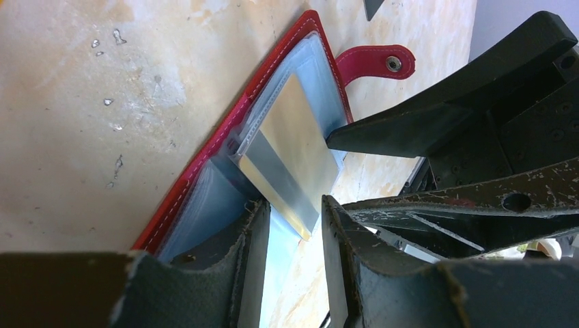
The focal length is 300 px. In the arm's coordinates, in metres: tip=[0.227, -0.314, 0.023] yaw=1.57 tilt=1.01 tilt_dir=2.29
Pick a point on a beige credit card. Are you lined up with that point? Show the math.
Beige credit card: pixel (288, 165)
Spot straight below the gripper: (283, 198)
Offset right in the image ≈ 0.006 m
Offset up in the image ≈ 0.017 m
Image right, in the arm's axes = (cos(yaw), sin(yaw)) = (cos(1.57), sin(1.57)) = (0.001, 1.000)
Image up, in the arm's axes = (-sin(yaw), cos(yaw)) = (-1.000, 0.001)
Move = offset right * image right + offset up * image up = 0.006 * (0.001, 1.000) + 0.017 * (-1.000, 0.001) = (-0.017, 0.006) m
New position = tip + move = (0.227, -0.314) + (-0.017, 0.006) = (0.210, -0.308) m
Distance to move = sqrt((-0.017)^2 + 0.006^2) = 0.018 m
Lined up (within 0.02 m)? 0.018 < 0.02, so yes
